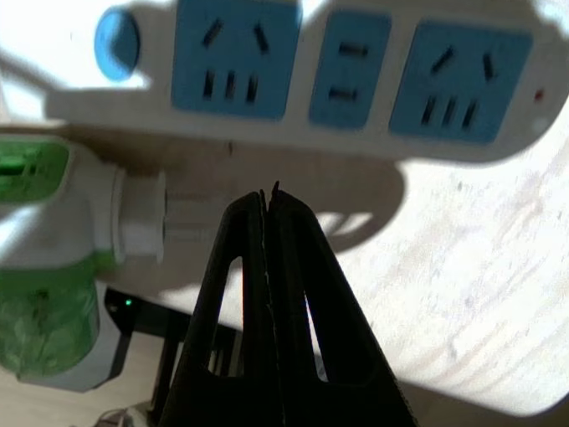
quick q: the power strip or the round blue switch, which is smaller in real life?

round blue switch

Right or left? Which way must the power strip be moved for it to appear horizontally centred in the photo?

right

